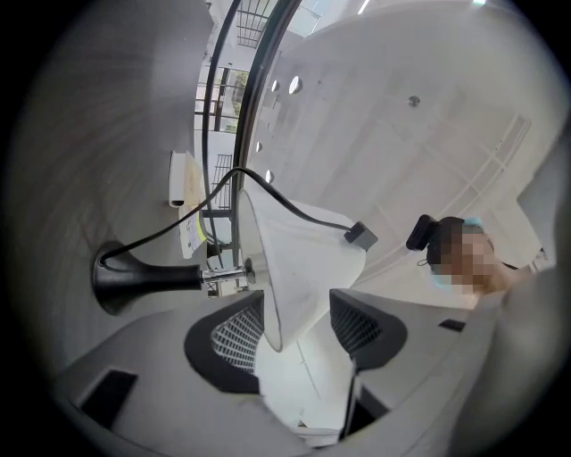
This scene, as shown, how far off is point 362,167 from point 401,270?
2.306 meters

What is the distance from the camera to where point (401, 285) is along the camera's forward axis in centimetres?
198.4

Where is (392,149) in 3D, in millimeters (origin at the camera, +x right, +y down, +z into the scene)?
(2010, -1501, 2019)

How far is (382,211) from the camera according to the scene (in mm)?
2406

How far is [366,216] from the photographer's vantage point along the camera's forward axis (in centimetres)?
275.1

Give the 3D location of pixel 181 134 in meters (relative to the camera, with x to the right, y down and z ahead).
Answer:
(-0.373, -0.322, 0.339)

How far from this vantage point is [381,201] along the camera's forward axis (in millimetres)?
2406

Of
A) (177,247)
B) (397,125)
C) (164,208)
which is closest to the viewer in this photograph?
(164,208)

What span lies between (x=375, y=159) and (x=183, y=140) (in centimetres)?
319.0

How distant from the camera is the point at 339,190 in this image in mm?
3371

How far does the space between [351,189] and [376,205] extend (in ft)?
2.588

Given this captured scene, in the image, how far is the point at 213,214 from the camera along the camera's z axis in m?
1.003

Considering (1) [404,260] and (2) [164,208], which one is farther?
(1) [404,260]

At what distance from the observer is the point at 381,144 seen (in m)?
2.186

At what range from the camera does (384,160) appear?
7.214 ft

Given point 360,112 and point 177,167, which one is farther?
point 360,112

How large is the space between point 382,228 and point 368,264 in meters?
0.853
